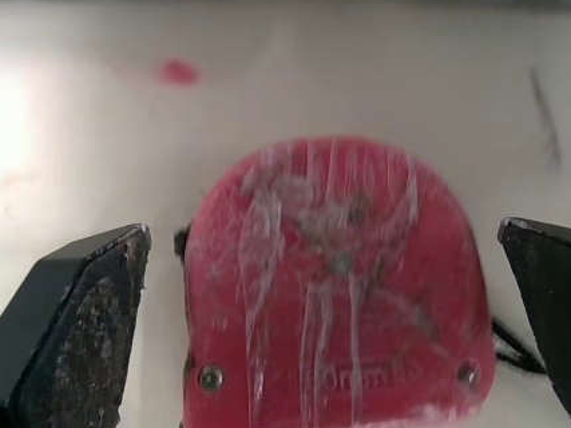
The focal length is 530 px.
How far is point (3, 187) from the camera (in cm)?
11.7
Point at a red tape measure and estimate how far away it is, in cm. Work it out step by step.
Pixel: (336, 293)
Edge pixels: (187, 317), (479, 259)
Apparent span = sqrt((479 - 187)^2 + (317 - 259)^2) = 298 px
True span ≈ 5.2 cm
Distance = focal length * true span / apparent span = 530 * 5.2 / 298 = 9.2 cm
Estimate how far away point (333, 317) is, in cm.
8.9
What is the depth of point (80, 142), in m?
0.121
